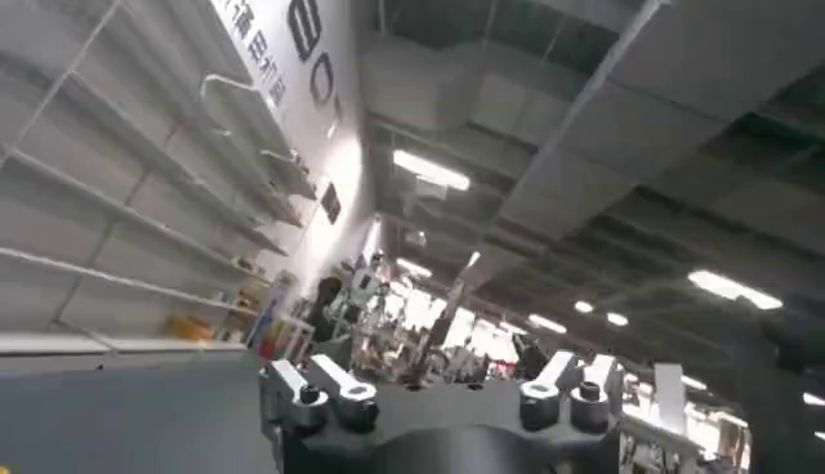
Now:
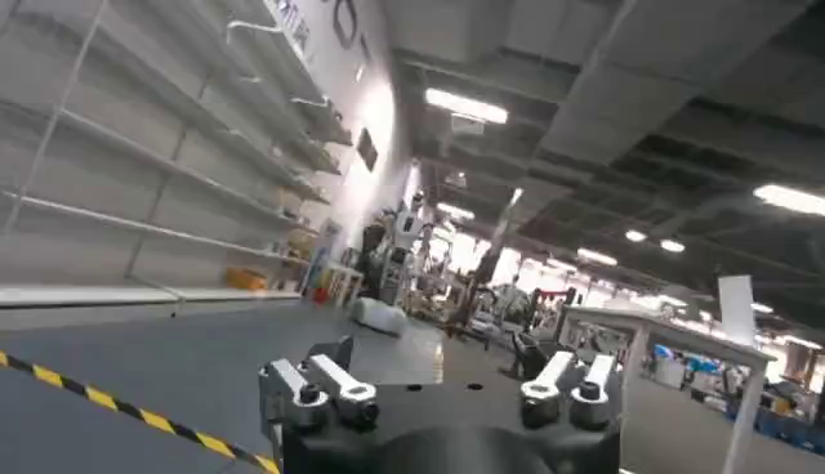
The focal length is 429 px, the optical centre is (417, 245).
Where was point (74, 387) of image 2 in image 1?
out of view
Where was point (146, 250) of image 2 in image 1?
[80, 295]
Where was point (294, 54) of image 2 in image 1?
[268, 110]
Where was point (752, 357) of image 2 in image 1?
[684, 446]
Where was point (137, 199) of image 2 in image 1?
[81, 241]
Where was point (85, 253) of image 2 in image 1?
[10, 296]
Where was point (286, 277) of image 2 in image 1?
[233, 327]
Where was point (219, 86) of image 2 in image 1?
[187, 135]
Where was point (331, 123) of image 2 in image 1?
[298, 176]
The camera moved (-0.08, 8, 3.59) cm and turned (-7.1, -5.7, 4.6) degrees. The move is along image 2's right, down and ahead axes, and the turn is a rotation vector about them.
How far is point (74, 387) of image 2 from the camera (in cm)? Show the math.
Same point in image 1: out of view, so can't triangulate
Depth ≈ 124.4 cm
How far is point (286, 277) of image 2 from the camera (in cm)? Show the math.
Same point in image 1: (233, 327)
Lens distortion: small
Corrected for the turn = (233, 327) rotated by (7.1, 5.7, -4.6) degrees = (289, 283)
Parallax in y = 283 - 277 = 6 px, too small to triangulate
Depth ≈ 448.3 cm
